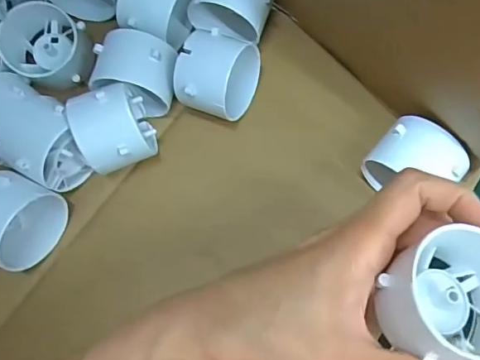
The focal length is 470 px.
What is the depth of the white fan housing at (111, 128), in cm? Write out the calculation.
Opposite edges: (97, 89), (127, 166)
Real size: about 5.1 cm
Size in the image = sqrt((127 - 97)^2 + (166 - 89)^2) = 83 px
Distance = focal length * real size / size in the image = 470 * 5.1 / 83 = 28.9 cm
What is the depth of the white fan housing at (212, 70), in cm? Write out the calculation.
Opposite edges: (176, 58), (256, 87)
Real size: about 5.3 cm
Size in the image = sqrt((256 - 176)^2 + (87 - 58)^2) = 85 px
Distance = focal length * real size / size in the image = 470 * 5.3 / 85 = 29.3 cm
